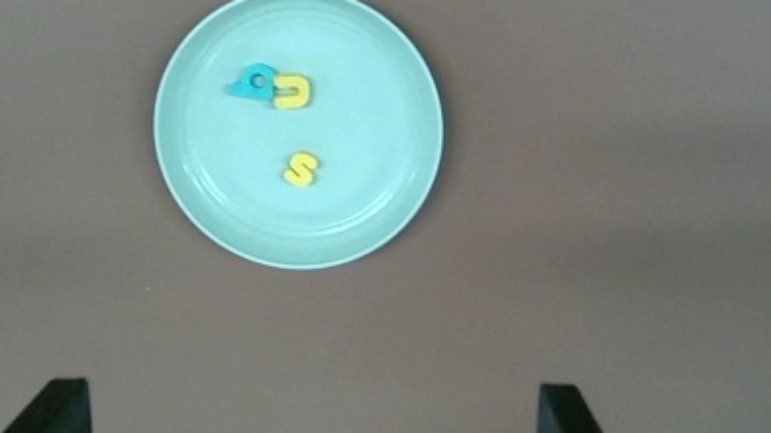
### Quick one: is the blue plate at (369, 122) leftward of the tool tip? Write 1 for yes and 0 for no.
0

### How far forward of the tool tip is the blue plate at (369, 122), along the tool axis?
379 millimetres

